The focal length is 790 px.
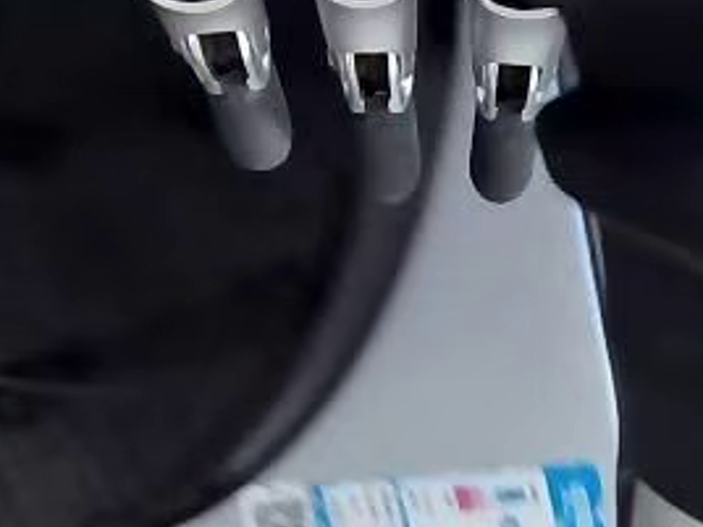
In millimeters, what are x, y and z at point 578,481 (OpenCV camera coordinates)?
(65, 63, 218)

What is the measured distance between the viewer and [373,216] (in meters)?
0.235

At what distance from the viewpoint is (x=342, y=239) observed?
24.1cm

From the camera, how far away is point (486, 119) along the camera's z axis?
0.157 meters

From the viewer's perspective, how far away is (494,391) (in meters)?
0.226

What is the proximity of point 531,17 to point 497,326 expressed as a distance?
0.363ft

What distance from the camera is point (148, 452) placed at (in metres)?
0.302

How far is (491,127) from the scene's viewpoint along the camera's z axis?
0.517 feet

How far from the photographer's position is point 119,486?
31.4cm

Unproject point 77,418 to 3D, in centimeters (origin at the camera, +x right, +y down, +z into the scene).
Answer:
(-9.6, 5.7, 31.8)

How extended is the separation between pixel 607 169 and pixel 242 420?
232 mm

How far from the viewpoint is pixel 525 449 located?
8.82 inches

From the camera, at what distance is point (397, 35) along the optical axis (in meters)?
0.157

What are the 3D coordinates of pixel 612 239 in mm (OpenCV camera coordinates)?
(22, -2, 65)
